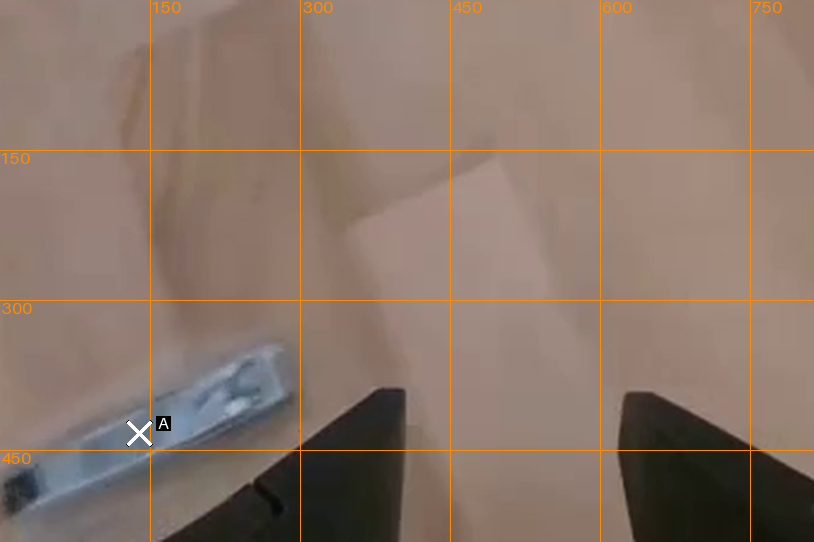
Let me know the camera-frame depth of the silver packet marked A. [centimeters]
Looks like 18.3 centimetres.

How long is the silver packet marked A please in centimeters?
I'd put the silver packet marked A at 7.9 centimetres.

